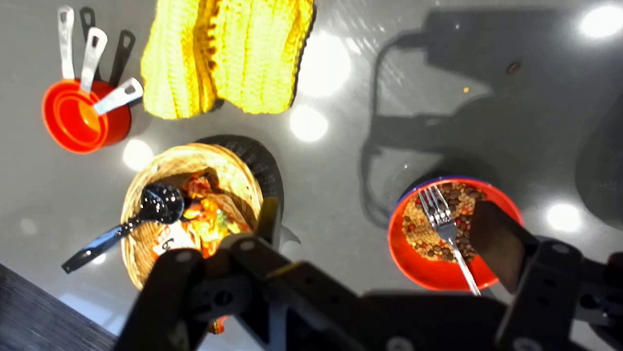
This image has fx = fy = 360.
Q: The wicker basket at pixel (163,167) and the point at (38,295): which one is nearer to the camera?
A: the wicker basket at pixel (163,167)
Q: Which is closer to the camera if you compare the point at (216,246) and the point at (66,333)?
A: the point at (216,246)
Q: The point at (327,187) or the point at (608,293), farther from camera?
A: the point at (327,187)
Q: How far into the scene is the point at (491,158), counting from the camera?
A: around 40.4 centimeters
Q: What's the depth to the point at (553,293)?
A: around 8.8 centimeters
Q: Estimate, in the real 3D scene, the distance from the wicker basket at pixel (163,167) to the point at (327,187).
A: around 19.8 centimeters
